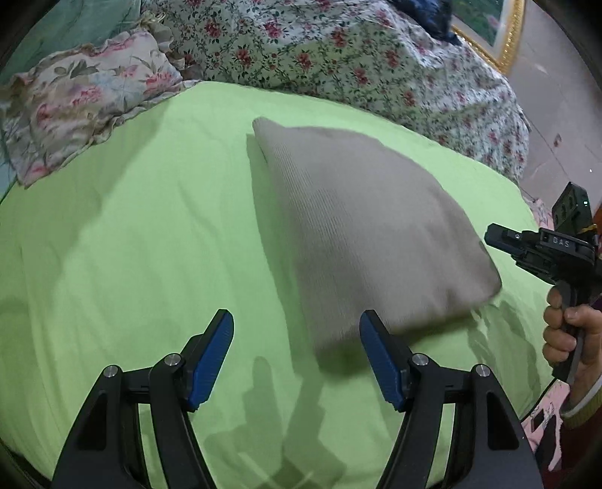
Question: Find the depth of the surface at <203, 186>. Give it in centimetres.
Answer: around 23.7 cm

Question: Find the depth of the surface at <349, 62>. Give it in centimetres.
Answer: around 40.7 cm

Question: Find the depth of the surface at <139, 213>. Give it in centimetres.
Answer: around 19.4 cm

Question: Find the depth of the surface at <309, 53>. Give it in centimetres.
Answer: around 38.3 cm

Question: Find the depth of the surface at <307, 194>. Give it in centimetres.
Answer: around 19.8 cm

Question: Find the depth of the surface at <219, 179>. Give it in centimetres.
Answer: around 25.0 cm

